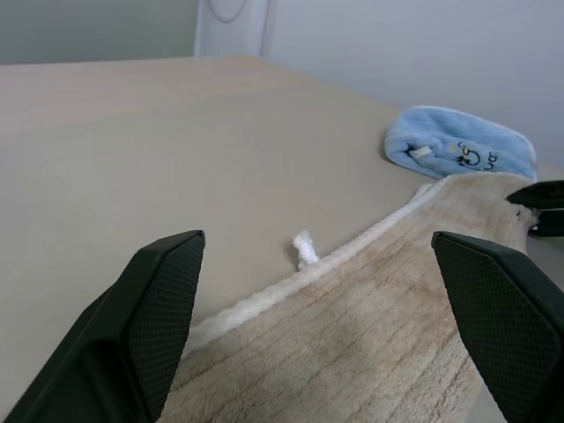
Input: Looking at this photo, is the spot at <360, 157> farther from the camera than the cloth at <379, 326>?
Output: yep
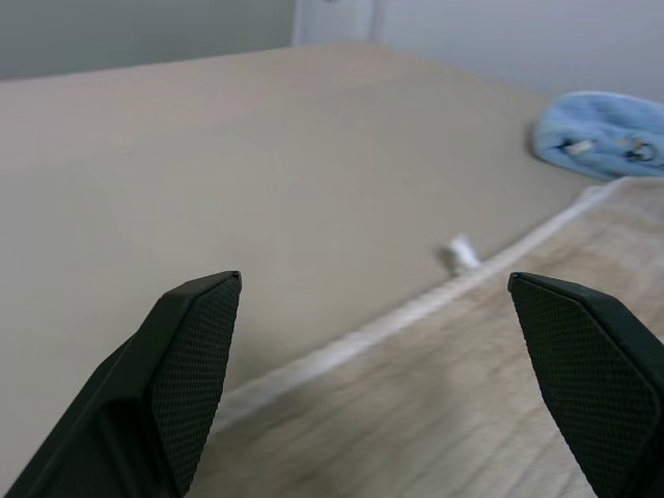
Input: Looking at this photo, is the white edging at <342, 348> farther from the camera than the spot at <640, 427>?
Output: yep
